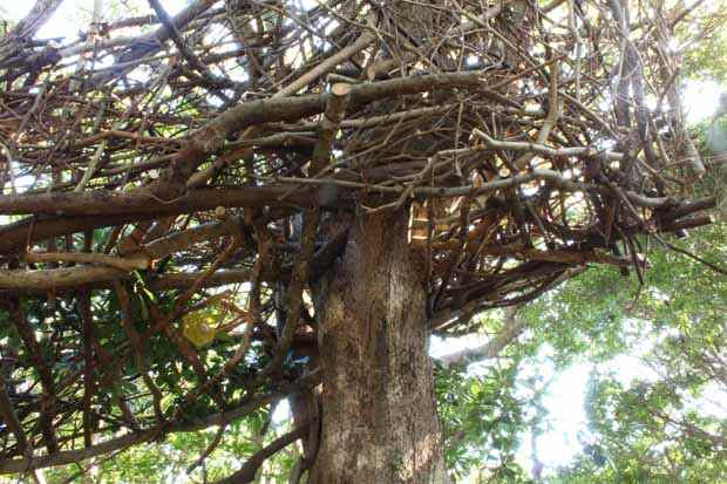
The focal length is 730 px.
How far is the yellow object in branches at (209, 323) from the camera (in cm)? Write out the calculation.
Opposite edges: (182, 334), (236, 297)
Physical size ≈ 21.8 cm
Size in pixels = √((236 − 182)² + (334 − 297)²) = 65 px
Distance = focal length × physical size ÷ size in pixels = 730 × 21.8 ÷ 65 = 244.8 cm
